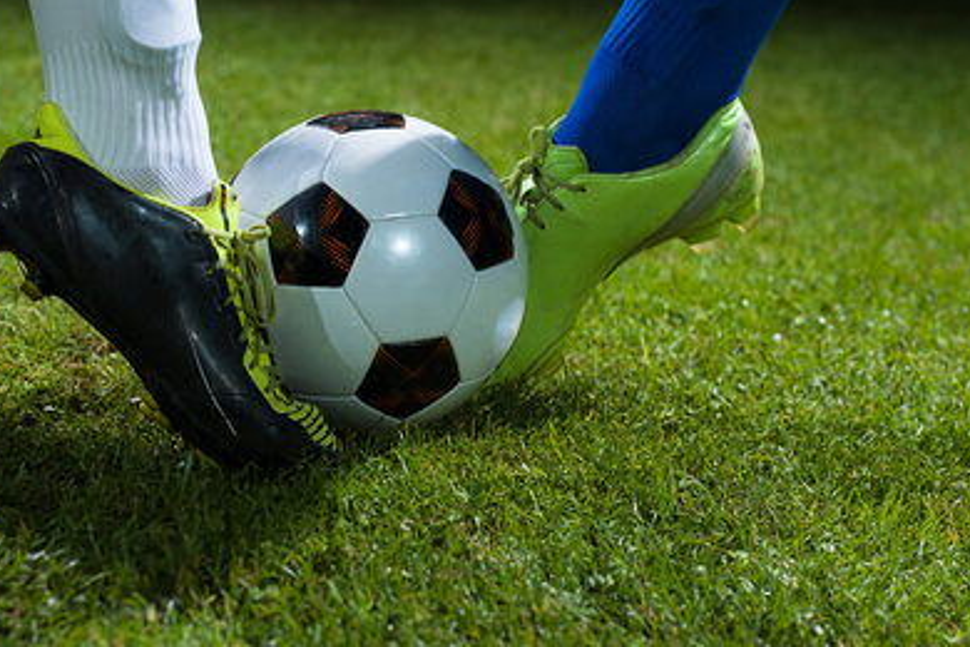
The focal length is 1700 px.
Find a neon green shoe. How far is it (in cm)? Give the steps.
Pixel: (620, 222)
Opposite edges: (491, 379), (752, 130)
Size in pixels = sqrt((752 - 491)**2 + (379 - 130)**2) = 361 px
Physical size ~ 26.6 cm
Distance from the camera = focal length * physical size / size in pixels = 1700 * 26.6 / 361 = 125.3 cm
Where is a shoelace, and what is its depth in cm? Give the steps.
Pixel: (254, 292)
Opposite edges: (242, 230), (272, 389)
Size in pixels = sqrt((272 - 242)**2 + (389 - 230)**2) = 162 px
Physical size ~ 10.4 cm
Distance from the camera = focal length * physical size / size in pixels = 1700 * 10.4 / 162 = 109.1 cm
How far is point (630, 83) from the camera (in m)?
1.25
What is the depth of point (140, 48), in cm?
105.1
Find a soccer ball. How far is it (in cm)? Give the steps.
Pixel: (384, 265)
Opposite edges: (337, 113), (434, 416)
Size in pixels = sqrt((434 - 337)**2 + (416 - 113)**2) = 318 px
Physical size ~ 21.3 cm
Distance from the camera = focal length * physical size / size in pixels = 1700 * 21.3 / 318 = 113.9 cm
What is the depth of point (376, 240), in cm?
113.1
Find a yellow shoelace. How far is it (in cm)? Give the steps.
Pixel: (535, 177)
Opposite edges: (533, 225), (540, 125)
Size in pixels = sqrt((540 - 533)**2 + (225 - 125)**2) = 100 px
Physical size ~ 7.5 cm
Distance from the camera = focal length * physical size / size in pixels = 1700 * 7.5 / 100 = 127.5 cm
